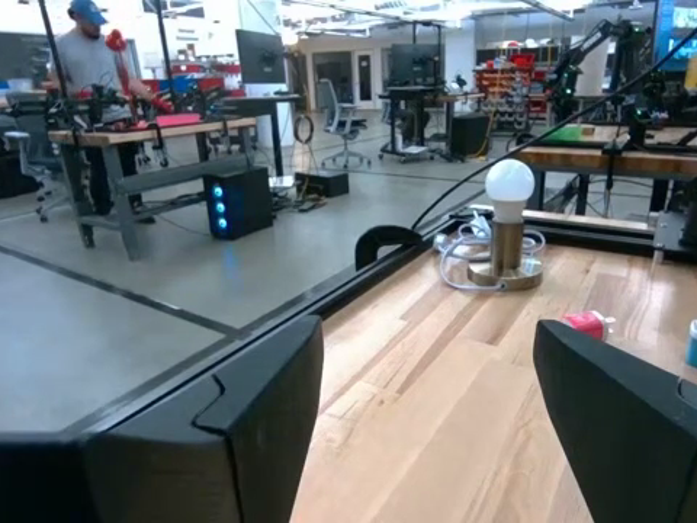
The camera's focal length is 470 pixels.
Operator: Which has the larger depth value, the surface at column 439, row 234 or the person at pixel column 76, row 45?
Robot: Comparing how far the surface at column 439, row 234 and the person at pixel column 76, row 45 are from the camera, the farther is the person at pixel column 76, row 45.
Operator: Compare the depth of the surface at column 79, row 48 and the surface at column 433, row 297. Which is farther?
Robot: Ranking the surface at column 79, row 48 and the surface at column 433, row 297 by depth, the farther comes out as the surface at column 79, row 48.
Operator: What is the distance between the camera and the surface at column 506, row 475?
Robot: Measured from the camera, the surface at column 506, row 475 is 0.30 metres away.
